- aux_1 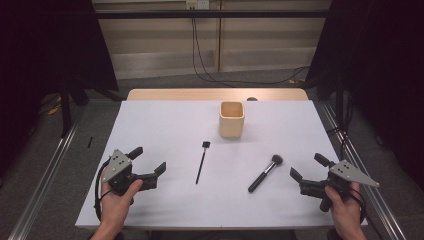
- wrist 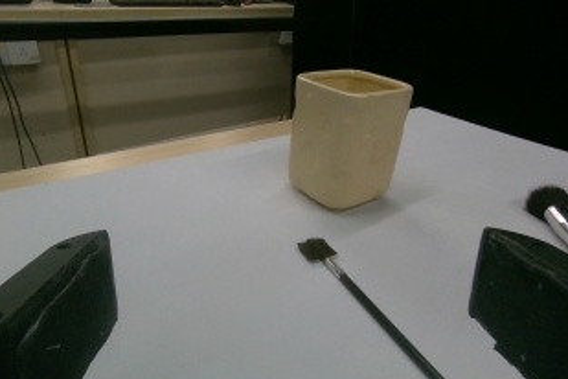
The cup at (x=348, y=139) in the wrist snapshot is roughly 99 millimetres across.
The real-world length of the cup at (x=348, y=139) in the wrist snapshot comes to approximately 140 millimetres.
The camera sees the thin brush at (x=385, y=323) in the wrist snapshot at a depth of 250 millimetres.
